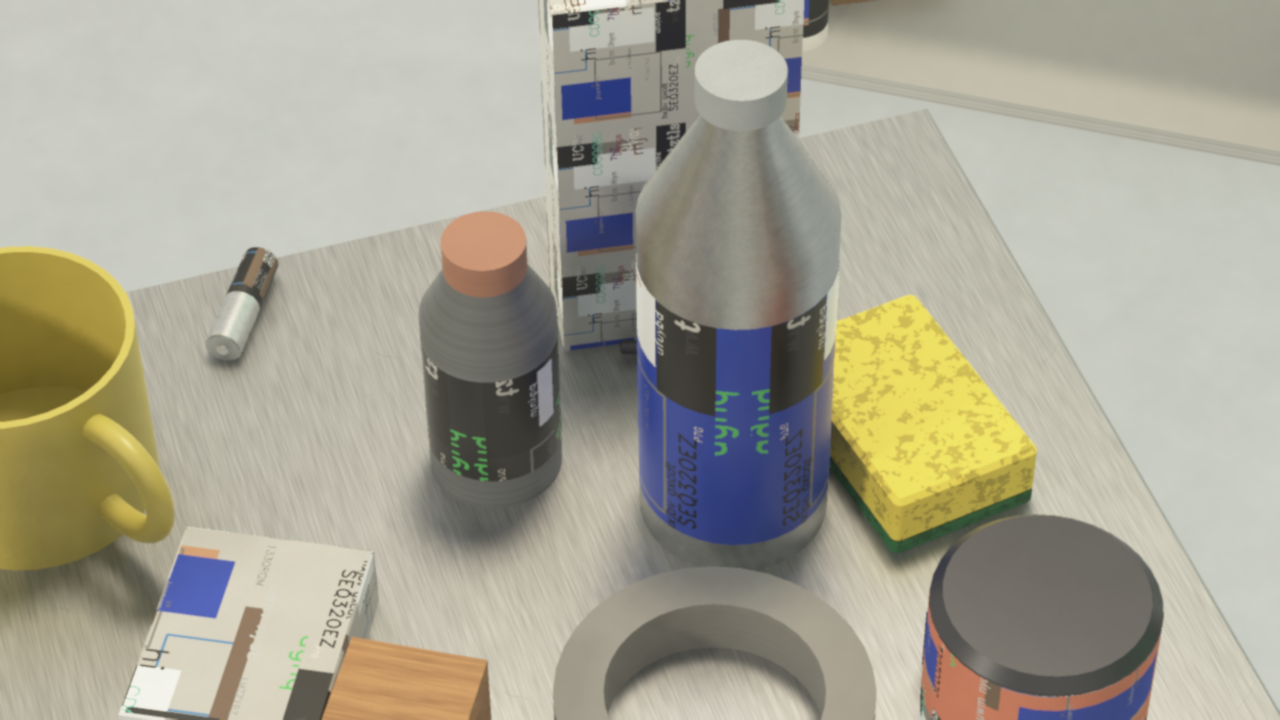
<question>Length of the straight line joining the bottle at column 490, row 366 and the surface at column 870, row 509? Answer in a sentence.</question>
<answer>I'd say 0.152 m.</answer>
<question>What's the depth to the sponge at column 920, row 429? Tell me briefly.</question>
<answer>About 1.181 m from the camera.</answer>
<question>Work out how far the mug at column 84, row 442 is from the camera's viewpoint. Tell me briefly.</question>
<answer>Estimated at 1.142 m.</answer>
<question>Which of these two is further from the camera: the battery at column 242, row 304, the surface at column 1117, row 689? Tell me briefly.</question>
<answer>Probably the battery at column 242, row 304.</answer>
<question>Is the surface at column 458, row 490 further back in the scene than the surface at column 227, row 241? Return a boolean.</question>
<answer>false</answer>
<question>I'd like the distance from the camera to the surface at column 201, row 558. Tell me briefly.</question>
<answer>Approximately 1.141 m.</answer>
<question>Estimate how far from the lens the surface at column 405, row 573 is. Tell me briefly.</question>
<answer>Roughly 1.173 m from the viewpoint.</answer>
<question>Work out how far the sponge at column 920, row 429 is from the mug at column 84, row 442. Tell me briefly.</question>
<answer>About 0.301 m.</answer>
